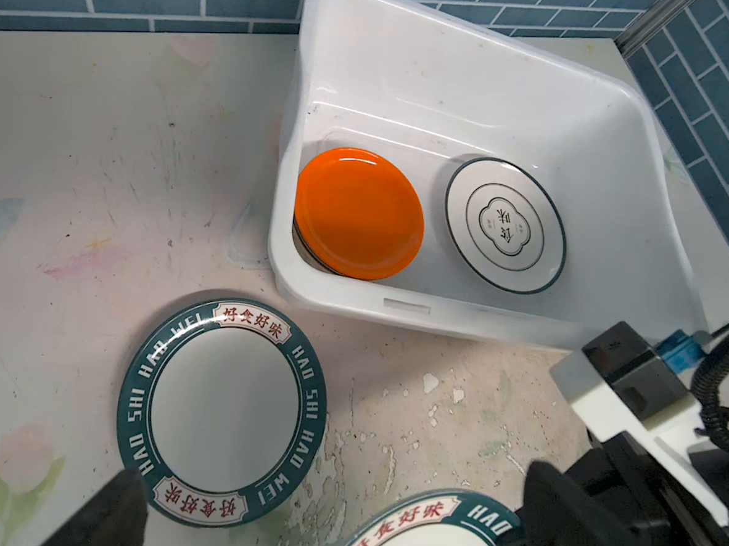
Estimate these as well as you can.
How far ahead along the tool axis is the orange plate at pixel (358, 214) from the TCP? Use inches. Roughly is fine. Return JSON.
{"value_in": 14}
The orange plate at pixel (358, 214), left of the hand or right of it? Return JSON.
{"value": "right"}
